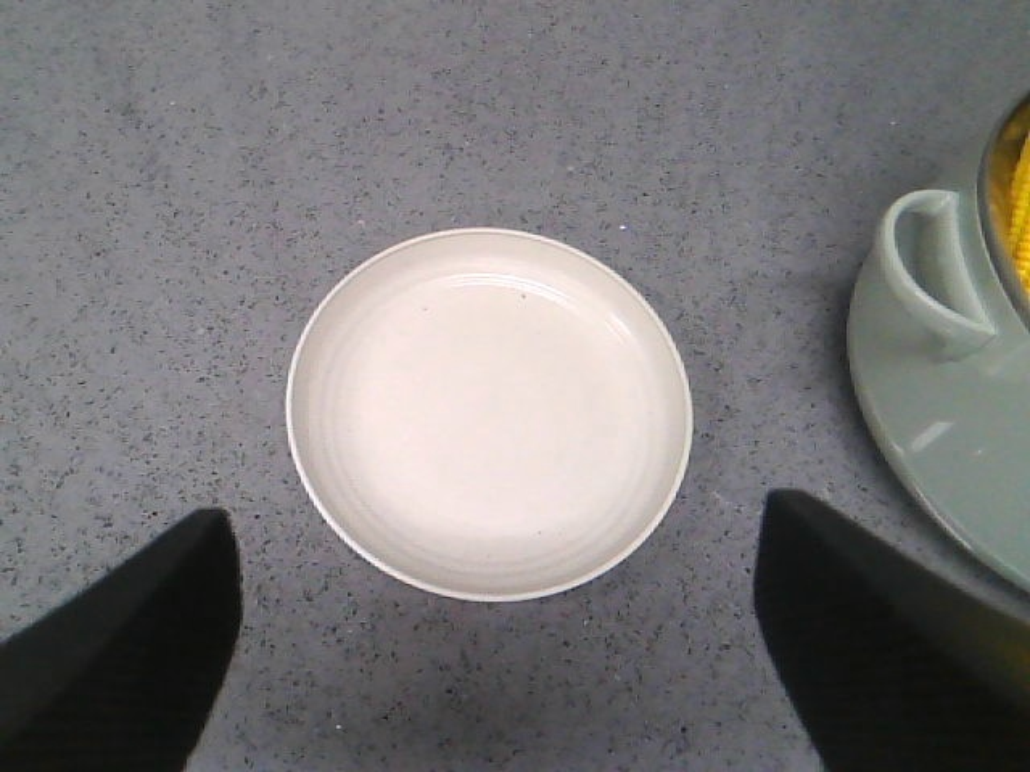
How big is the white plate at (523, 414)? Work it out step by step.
Physical size ≈ 19.1 cm
Edges: (287, 414), (691, 414)
Size in pixels = 691 − 287 = 404 px
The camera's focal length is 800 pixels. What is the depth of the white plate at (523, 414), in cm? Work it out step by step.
Depth = focal length × physical size ÷ size in pixels = 800 × 19.1 ÷ 404 = 37.8 cm
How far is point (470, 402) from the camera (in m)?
0.40
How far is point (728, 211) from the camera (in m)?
0.49
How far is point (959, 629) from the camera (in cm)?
8.1
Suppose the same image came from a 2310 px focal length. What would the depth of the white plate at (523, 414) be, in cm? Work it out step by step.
Depth = focal length × physical size ÷ size in pixels = 2310 × 19.1 ÷ 404 = 109.2 cm
